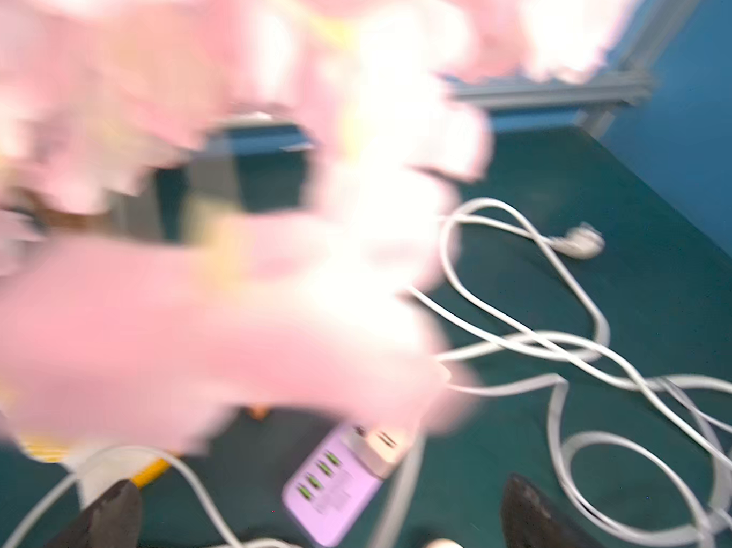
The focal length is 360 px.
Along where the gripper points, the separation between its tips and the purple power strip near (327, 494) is 11 cm.
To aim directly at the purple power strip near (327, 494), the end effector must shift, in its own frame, down.
